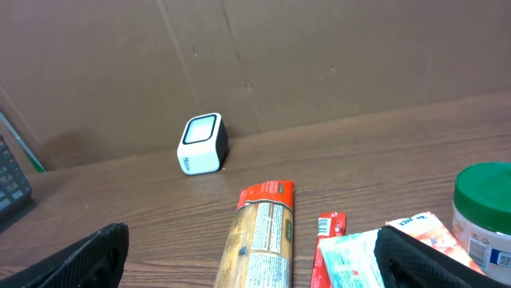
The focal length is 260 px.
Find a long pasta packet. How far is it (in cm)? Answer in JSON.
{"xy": [262, 239], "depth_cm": 29.0}
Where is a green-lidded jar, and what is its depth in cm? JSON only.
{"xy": [483, 212], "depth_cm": 19.8}
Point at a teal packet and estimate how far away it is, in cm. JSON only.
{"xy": [350, 260], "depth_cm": 24.7}
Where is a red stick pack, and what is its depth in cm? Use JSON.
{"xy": [327, 235], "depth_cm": 30.2}
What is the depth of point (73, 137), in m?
0.82
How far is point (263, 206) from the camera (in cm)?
33.8
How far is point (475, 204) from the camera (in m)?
0.20
